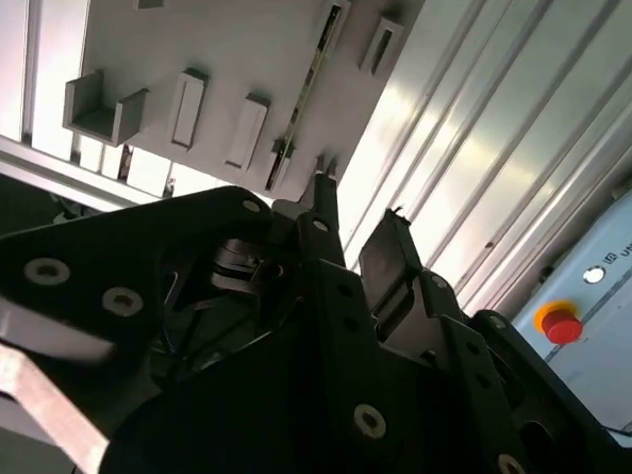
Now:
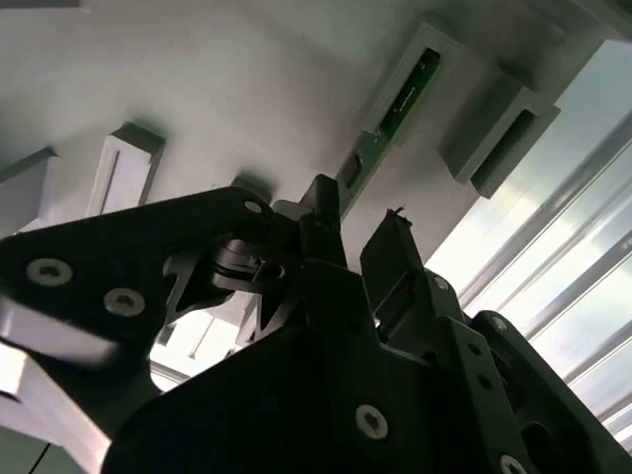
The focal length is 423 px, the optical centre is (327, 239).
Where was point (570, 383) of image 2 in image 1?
[472, 214]
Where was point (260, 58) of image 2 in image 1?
[255, 22]
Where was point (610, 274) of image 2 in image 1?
[474, 131]
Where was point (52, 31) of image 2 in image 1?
[148, 21]
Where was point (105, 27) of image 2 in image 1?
[175, 15]
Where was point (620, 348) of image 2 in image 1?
[496, 183]
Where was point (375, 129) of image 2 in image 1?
[316, 50]
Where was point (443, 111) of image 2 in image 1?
[354, 39]
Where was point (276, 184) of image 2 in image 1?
[271, 94]
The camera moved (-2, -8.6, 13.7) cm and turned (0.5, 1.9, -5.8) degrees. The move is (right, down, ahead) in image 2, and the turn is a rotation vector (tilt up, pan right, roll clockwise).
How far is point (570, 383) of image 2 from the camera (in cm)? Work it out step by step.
Match in image 1: (472, 214)
Lens distortion: small
Corrected for the turn = (472, 214) rotated by (-0.5, -1.9, 5.8) degrees = (458, 232)
Disparity in y = 232 - 383 = -151 px
Pixels from centre = 232 - 239 = -7 px
Depth = (focal length · move down - pixels from centre · move ahead) / disparity = (423 · (-8.6) - (-7) · 13.7) / (-151) = (-3637.8 - (-95.9)) / (-151) = -3541.9 / (-151) = 23.5 cm
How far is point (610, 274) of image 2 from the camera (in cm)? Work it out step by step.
Match in image 1: (474, 131)
Lens distortion: small
Corrected for the turn = (474, 131) rotated by (-0.5, -1.9, 5.8) degrees = (468, 151)
Disparity in x = 468 - 610 = -142 px
Pixels from centre = 468 - 327 = 141 px
Depth = (focal length · move right - pixels from centre · move ahead) / disparity = (423 · (-2) - 141 · 13.7) / (-142) = (-846 - 1931.7) / (-142) = -2777.7 / (-142) = 19.6 cm
